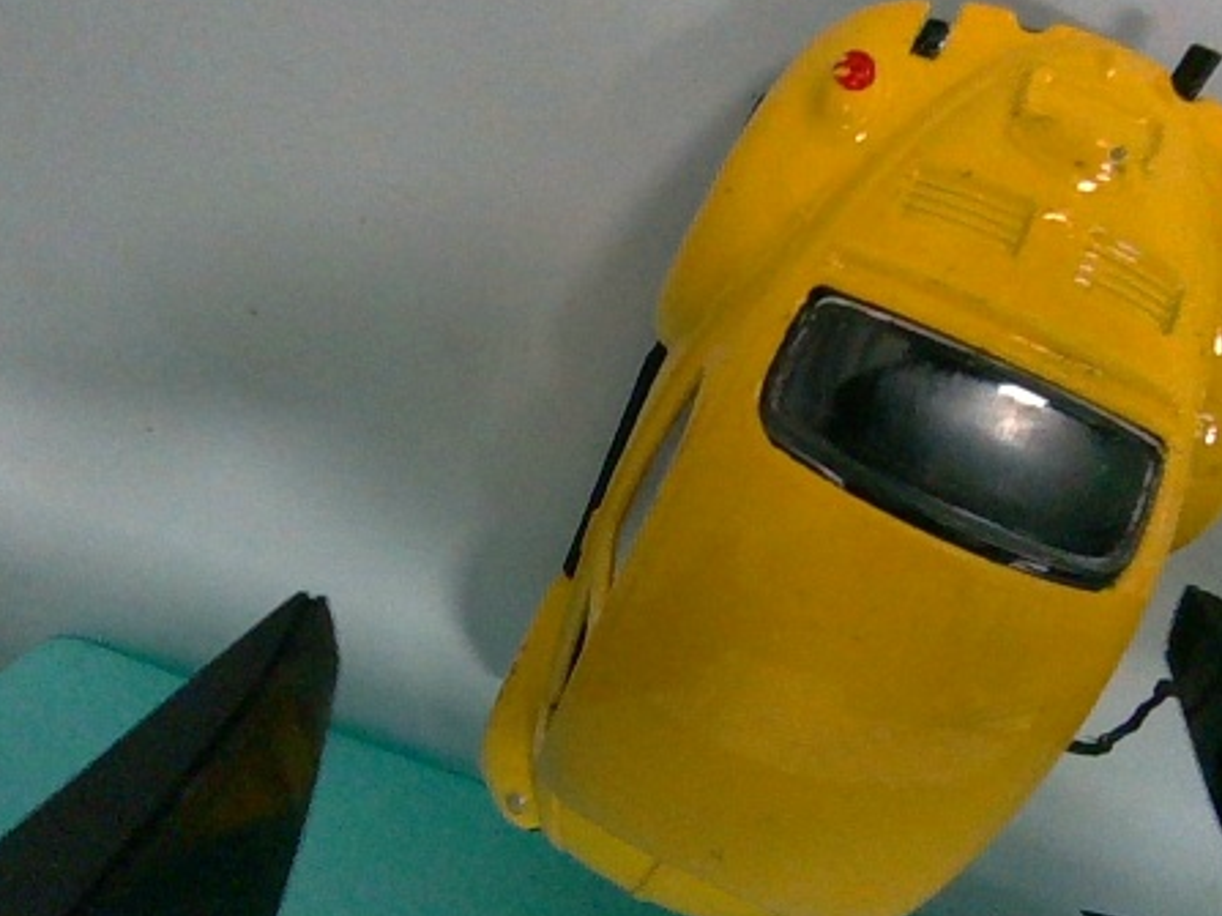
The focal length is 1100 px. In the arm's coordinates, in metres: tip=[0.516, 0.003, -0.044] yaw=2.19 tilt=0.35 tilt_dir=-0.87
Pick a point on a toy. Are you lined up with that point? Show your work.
Toy: at (980, 326)
Where the gripper would land: (731, 600)
Offset right in the picture ≈ 0.016 m
Offset up in the picture ≈ 0.035 m
Picture right, in the arm's axes = (cos(yaw), sin(yaw)) = (cos(2.19), sin(2.19)) = (-0.580, 0.814)
Picture up, in the arm's axes = (-sin(yaw), cos(yaw)) = (-0.814, -0.580)
Move = offset right × picture right + offset up × picture up = 0.016 × (-0.580, 0.814) + 0.035 × (-0.814, -0.580) = (-0.038, -0.007) m
Target = tip + move = (0.516, 0.003) + (-0.038, -0.007) = (0.478, -0.004) m
Length of the move = √((-0.038)² + (-0.007)²) = 0.039 m
Lined up (within 0.02 m)? 0.039 ≥ 0.02, so no
